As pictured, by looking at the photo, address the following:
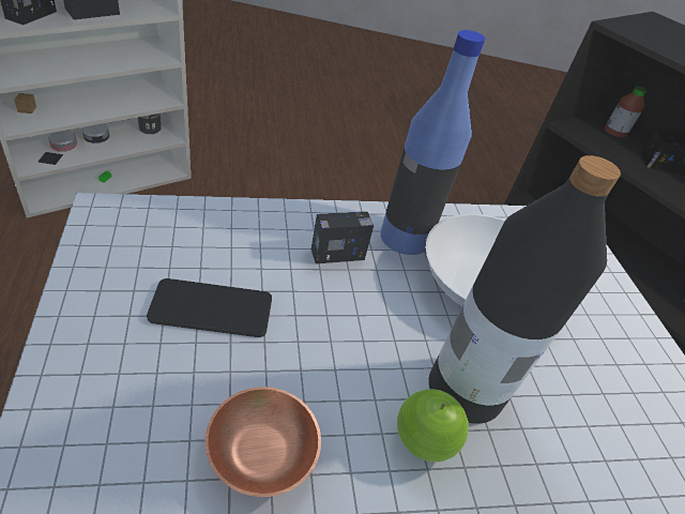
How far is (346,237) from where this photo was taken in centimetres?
70.7

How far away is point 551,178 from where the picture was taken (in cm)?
176.4

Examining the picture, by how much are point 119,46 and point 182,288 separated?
1.358 m

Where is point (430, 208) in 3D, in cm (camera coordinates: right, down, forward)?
(11.7, -6.5, 71.5)

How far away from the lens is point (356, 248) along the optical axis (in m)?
0.729

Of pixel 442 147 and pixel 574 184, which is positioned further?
pixel 442 147

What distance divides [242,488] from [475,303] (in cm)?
27.5

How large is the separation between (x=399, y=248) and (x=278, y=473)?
36.7cm

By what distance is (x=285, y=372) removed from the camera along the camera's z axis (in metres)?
0.600

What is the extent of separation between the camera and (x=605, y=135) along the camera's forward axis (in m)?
1.508

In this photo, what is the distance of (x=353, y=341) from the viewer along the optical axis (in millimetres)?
647

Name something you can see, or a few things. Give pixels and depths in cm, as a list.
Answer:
- bottle [432, 153]: 65.5 cm
- phone [210, 307]: 63.7 cm
- box [341, 237]: 70.5 cm

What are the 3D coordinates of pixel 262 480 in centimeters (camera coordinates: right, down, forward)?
(-7.6, 21.4, 50.5)

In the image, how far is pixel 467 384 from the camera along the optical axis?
0.555 m

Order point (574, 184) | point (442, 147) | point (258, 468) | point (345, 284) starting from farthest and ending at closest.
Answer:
point (345, 284) → point (442, 147) → point (258, 468) → point (574, 184)

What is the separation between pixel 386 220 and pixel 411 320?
0.157 metres

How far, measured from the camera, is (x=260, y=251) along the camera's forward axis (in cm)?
73.1

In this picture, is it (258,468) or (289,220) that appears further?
(289,220)
